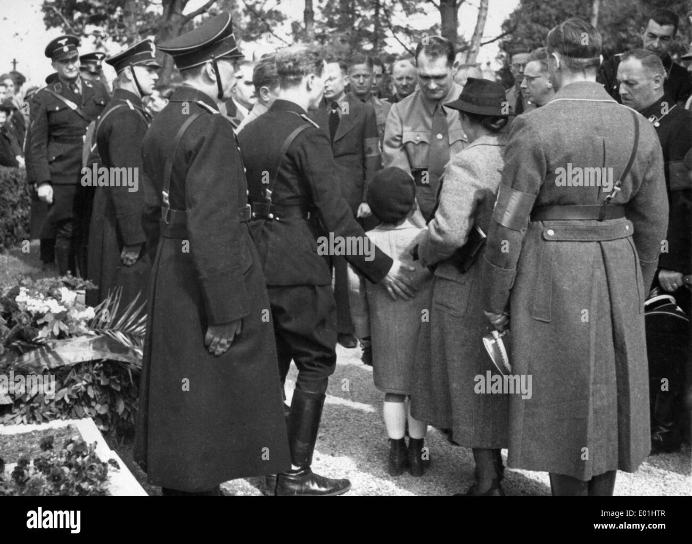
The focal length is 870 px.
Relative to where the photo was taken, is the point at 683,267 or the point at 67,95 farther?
the point at 67,95

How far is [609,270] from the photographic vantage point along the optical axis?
11.9ft

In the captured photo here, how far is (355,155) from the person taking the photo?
25.1 ft

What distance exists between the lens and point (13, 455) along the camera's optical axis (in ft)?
13.6

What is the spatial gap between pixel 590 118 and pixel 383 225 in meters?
1.41

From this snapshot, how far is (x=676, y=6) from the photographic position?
39.5 ft

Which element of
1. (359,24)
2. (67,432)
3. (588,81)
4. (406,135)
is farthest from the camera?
(359,24)

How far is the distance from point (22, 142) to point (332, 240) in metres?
9.61

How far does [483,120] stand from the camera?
165 inches

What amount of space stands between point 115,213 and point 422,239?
7.84ft

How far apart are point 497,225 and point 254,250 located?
106cm

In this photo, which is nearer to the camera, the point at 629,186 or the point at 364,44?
the point at 629,186

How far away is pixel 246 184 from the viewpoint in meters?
3.84

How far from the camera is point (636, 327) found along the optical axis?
3.73m

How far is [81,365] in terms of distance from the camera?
4.64 meters

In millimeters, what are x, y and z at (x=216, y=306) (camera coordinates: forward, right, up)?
(3547, -525, -141)

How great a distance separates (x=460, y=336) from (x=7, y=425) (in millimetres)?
2356

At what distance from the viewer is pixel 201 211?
3.51 meters

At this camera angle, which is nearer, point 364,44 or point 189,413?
point 189,413

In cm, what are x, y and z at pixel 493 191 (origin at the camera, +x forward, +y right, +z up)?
(408, 69, 38)

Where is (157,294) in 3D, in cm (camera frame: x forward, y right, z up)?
(378, -82, -10)

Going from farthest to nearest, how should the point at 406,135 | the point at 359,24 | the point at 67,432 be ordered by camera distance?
1. the point at 359,24
2. the point at 406,135
3. the point at 67,432

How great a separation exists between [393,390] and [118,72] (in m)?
2.96
